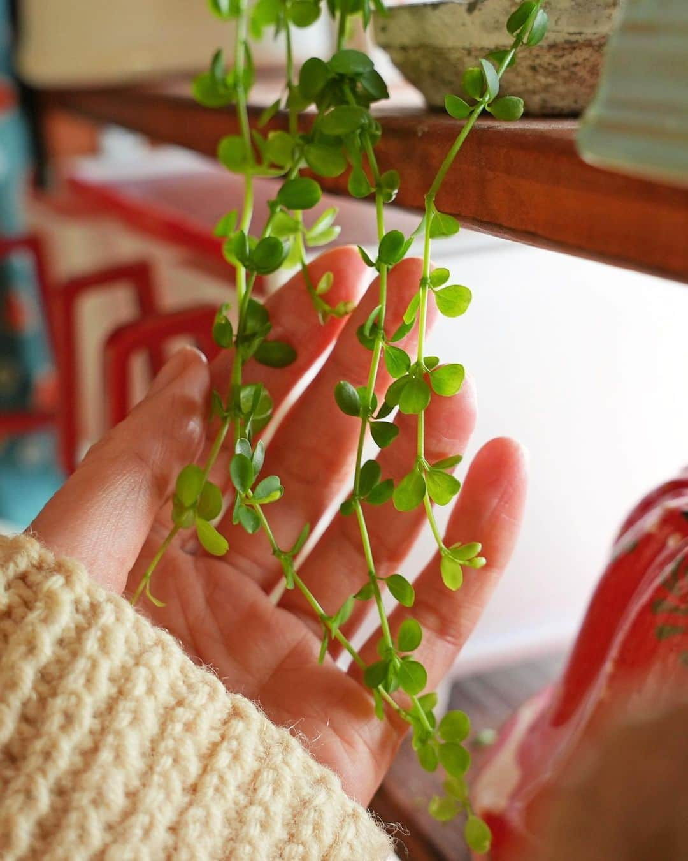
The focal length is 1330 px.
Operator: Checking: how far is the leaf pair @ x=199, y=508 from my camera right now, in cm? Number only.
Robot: 29.6
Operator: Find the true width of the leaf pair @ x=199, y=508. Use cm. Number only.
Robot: 1.2
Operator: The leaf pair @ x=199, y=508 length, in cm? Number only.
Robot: 2.1
